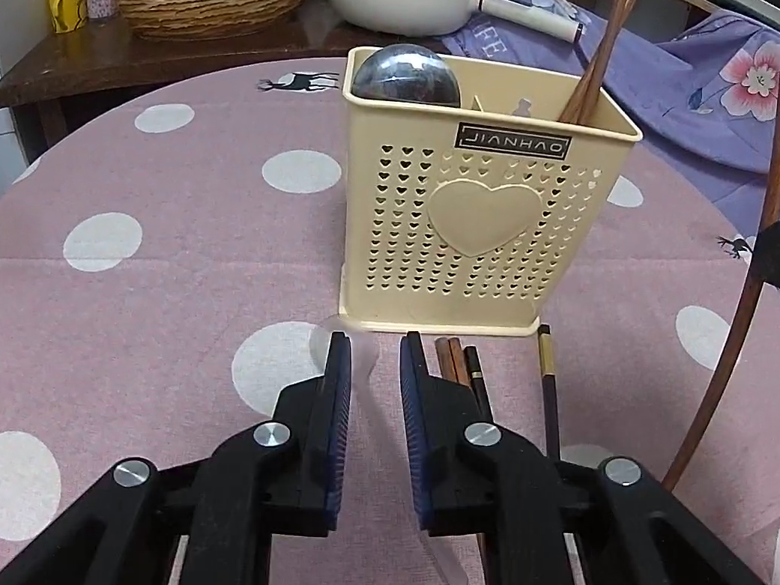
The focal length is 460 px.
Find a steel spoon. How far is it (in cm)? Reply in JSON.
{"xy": [404, 77], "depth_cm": 18.7}
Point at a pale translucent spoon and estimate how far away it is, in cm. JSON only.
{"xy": [449, 564], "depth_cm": 17.5}
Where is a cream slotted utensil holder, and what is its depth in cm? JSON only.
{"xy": [486, 223], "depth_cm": 22.4}
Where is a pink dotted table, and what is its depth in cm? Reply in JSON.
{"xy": [112, 313], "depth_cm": 26.9}
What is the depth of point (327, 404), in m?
0.092
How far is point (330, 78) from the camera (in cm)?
57.9
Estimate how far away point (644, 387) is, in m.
0.257
